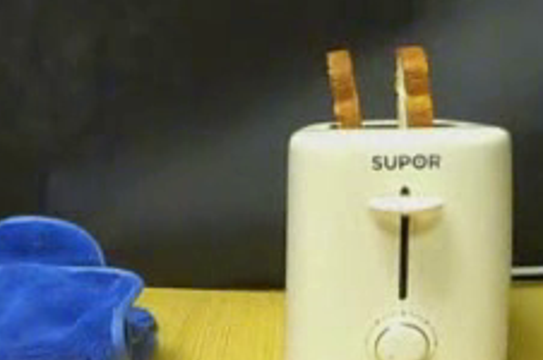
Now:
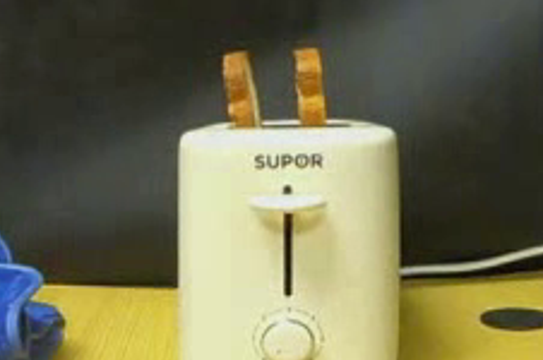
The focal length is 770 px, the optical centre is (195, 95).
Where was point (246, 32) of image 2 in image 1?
[342, 30]
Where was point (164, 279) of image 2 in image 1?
[268, 282]
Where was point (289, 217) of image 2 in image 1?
[406, 219]
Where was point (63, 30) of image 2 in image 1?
[155, 28]
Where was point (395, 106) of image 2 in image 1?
[491, 106]
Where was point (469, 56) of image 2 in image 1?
out of view
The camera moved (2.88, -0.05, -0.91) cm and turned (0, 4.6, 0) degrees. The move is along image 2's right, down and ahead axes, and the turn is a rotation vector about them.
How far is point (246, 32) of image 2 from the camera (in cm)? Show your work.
In image 1: (342, 30)
Lens distortion: too large to triangulate
Estimated depth ≈ 66.7 cm
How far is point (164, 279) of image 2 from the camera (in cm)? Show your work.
In image 1: (268, 282)
Lens distortion: too large to triangulate
Estimated depth ≈ 70.1 cm
